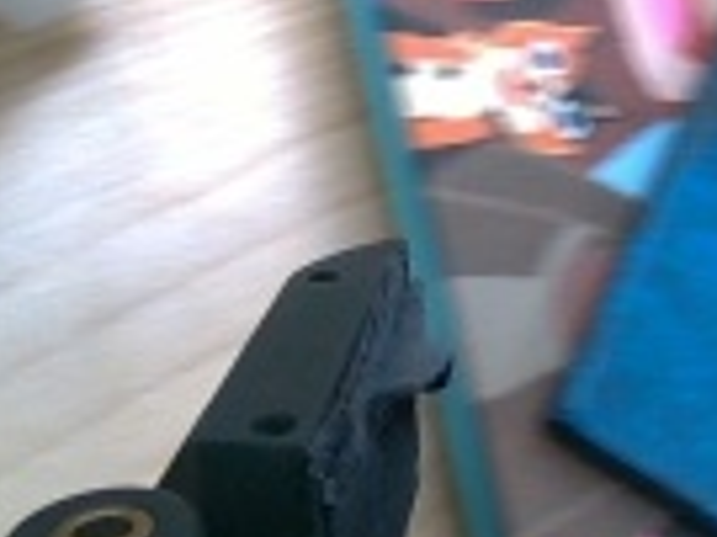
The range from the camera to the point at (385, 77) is 141 mm.
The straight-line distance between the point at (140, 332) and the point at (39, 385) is 12 mm.
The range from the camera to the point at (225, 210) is 147 mm.
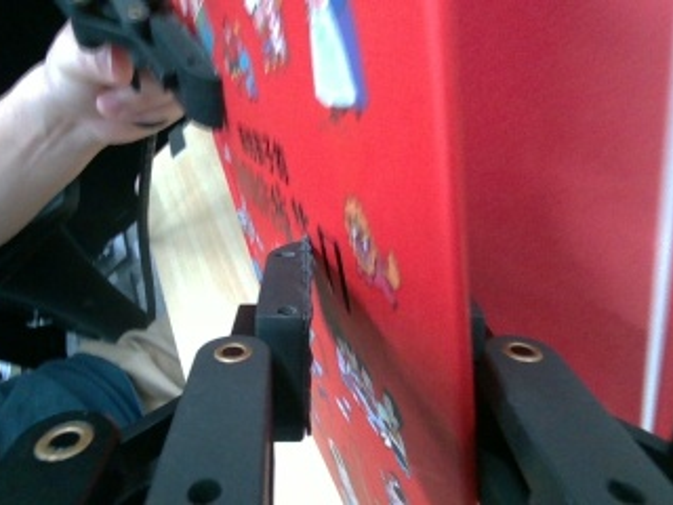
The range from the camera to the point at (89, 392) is 362 mm.
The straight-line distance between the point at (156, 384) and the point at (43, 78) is 254 mm.
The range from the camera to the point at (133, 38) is 178 mm.
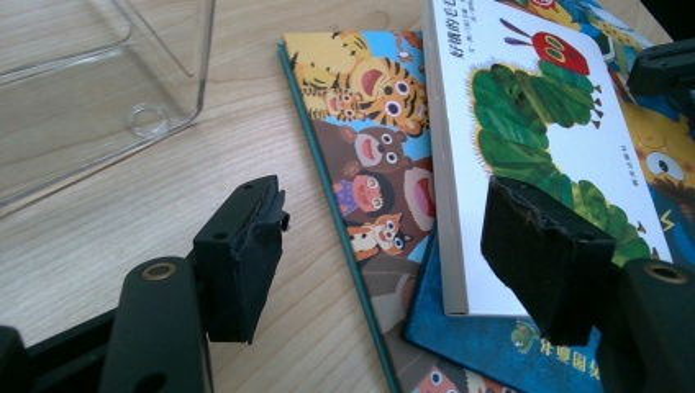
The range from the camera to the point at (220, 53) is 172 mm.
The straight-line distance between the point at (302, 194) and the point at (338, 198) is 22 mm.
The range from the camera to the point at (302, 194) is 164 mm.
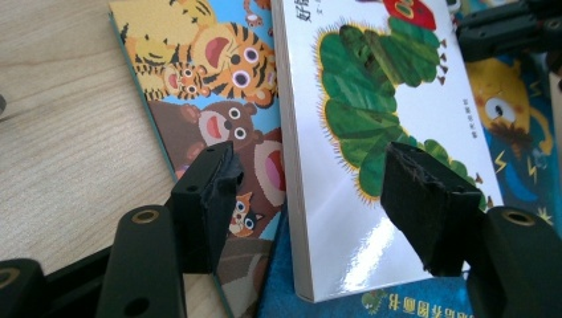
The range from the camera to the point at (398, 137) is 149 mm.
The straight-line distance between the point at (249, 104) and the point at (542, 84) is 256 mm.
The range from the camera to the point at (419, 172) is 78 mm.
